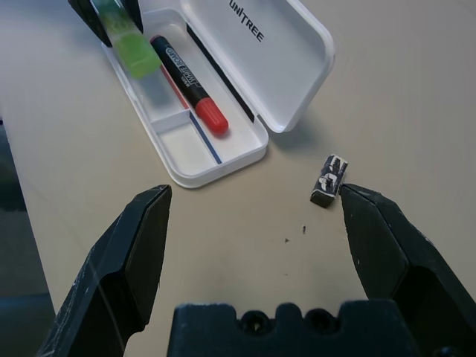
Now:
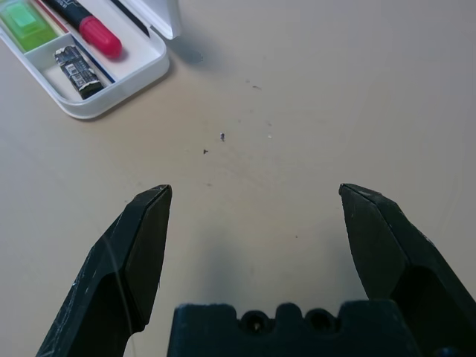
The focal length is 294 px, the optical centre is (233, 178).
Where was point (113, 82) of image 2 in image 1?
[217, 159]
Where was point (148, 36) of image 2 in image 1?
[252, 121]
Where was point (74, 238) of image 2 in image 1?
[164, 300]
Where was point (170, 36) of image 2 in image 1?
[277, 130]
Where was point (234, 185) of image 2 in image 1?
[310, 281]
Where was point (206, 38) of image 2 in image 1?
[300, 130]
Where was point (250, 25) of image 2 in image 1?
[341, 124]
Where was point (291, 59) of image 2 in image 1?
[376, 164]
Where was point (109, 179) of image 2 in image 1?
[201, 250]
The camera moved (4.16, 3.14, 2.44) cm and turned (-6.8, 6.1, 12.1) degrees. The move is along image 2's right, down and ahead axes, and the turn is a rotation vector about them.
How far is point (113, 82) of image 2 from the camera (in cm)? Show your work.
Same point in image 1: (217, 159)
Lens distortion: small
Without the rotation = (217, 159) rotated by (6.8, -6.1, -12.1) degrees = (178, 131)
Shift in x = 178 - 113 = 65 px
Pixels from centre = 178 - 233 = -55 px
Depth = (focal length * move right - pixels from centre * move ahead) / shift = (294 * 4.16 - (-55) * 2.44) / 65 = (1223.04 - (-134.2)) / 65 = 1357.24 / 65 = 20.9 cm
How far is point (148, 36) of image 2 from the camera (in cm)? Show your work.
Same point in image 1: (252, 121)
Lens distortion: small
Without the rotation = (252, 121) rotated by (6.8, -6.1, -12.1) degrees = (204, 84)
Shift in x = 204 - 148 = 56 px
Pixels from centre = 204 - 233 = -29 px
Depth = (focal length * move right - pixels from centre * move ahead) / shift = (294 * 4.16 - (-29) * 2.44) / 56 = (1223.04 - (-70.76)) / 56 = 1293.8 / 56 = 23.1 cm
